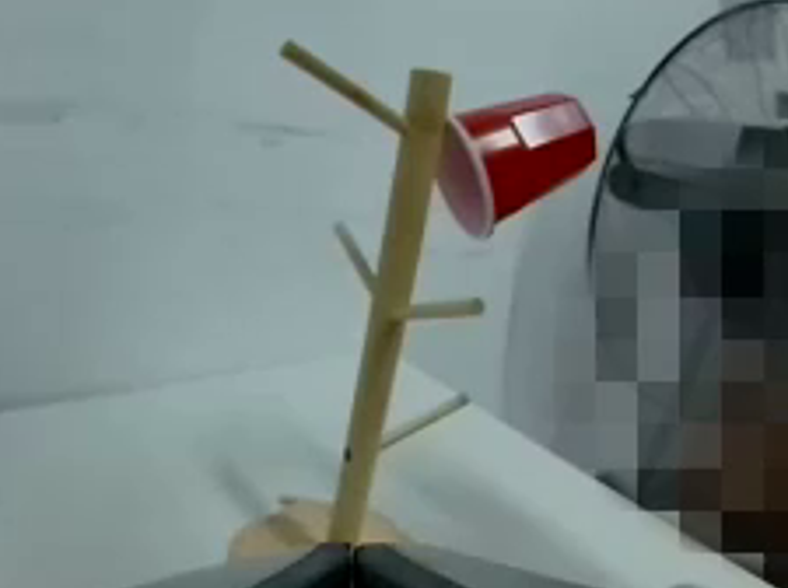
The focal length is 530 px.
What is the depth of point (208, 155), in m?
0.524
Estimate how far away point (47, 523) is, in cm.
35.5
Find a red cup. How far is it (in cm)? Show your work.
Position in the image: (516, 152)
Edge pixels: (485, 111), (542, 199)
Span in the image = √((542 - 485)² + (199 - 111)²) = 105 px
True span ≈ 5.4 cm
Depth = focal length × true span / span in the image = 530 × 5.4 / 105 = 27.3 cm
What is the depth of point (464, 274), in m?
0.831
